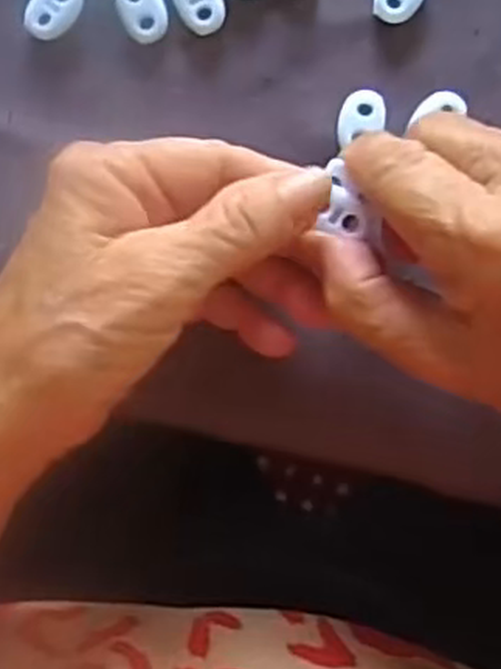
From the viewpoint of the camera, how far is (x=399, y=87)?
11.48 inches

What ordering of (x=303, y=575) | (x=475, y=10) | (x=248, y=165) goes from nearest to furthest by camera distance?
(x=248, y=165) < (x=475, y=10) < (x=303, y=575)

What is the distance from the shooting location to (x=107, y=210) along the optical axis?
24.3cm

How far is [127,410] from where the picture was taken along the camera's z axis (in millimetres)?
293

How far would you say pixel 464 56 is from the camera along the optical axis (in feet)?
0.954

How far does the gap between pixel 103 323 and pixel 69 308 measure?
10 millimetres

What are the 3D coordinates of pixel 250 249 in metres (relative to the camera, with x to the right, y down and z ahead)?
(0.000, -0.023, 0.237)

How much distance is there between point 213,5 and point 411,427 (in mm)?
157

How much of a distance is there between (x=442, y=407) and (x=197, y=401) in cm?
8.1

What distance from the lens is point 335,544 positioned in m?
0.512

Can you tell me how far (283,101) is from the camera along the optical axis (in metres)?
0.296

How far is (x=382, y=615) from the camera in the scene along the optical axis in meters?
0.503

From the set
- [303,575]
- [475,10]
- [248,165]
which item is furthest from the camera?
[303,575]

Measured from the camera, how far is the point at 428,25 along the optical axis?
0.290 metres

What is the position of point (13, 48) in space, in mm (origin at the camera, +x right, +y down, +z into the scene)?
(-81, -97, 293)

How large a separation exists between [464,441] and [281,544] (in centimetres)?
24.1

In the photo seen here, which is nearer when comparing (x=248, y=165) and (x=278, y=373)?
(x=248, y=165)

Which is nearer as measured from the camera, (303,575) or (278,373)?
(278,373)

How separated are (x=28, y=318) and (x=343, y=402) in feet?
0.380

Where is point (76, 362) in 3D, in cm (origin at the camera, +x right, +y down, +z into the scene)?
(-4.4, 0.7, 23.0)

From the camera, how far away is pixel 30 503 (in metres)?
0.500

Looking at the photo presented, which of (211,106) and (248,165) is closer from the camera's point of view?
(248,165)
